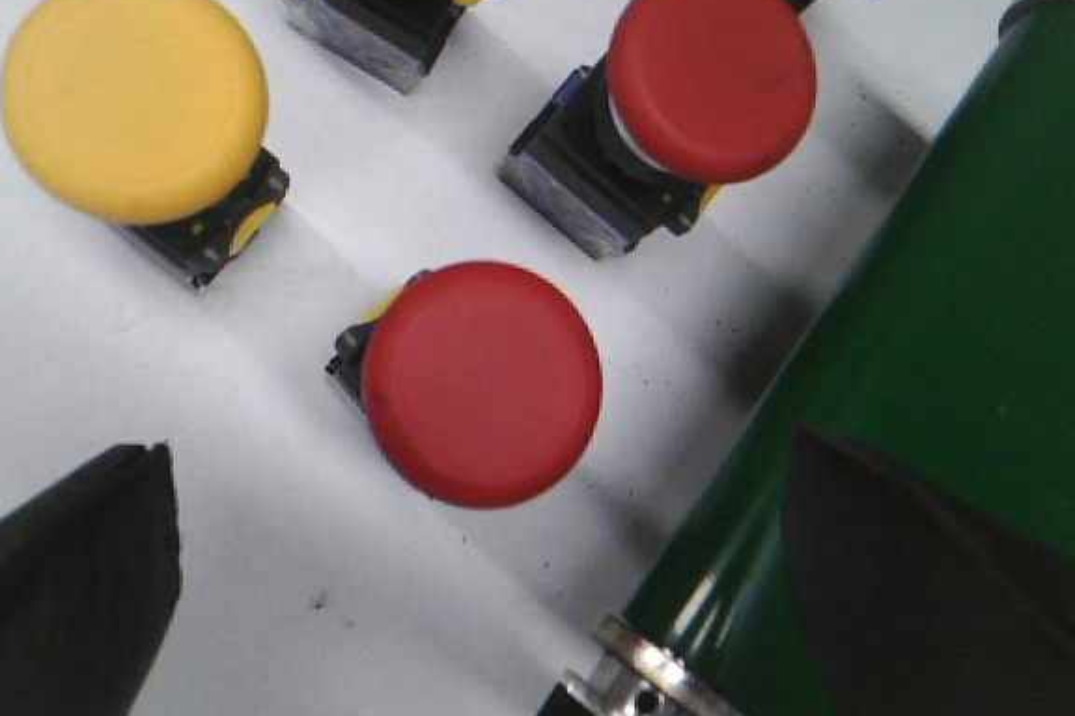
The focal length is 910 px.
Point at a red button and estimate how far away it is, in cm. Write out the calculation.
Pixel: (480, 370)
Opposite edges: (481, 263), (481, 506)
Span in the image = 506 - 263 = 243 px
Real span ≈ 3.8 cm
Depth = focal length * real span / span in the image = 910 * 3.8 / 243 = 14.2 cm
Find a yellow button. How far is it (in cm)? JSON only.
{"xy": [135, 99], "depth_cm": 13.6}
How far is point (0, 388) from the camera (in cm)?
19.5
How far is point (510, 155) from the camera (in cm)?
21.0
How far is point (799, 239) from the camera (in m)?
0.239
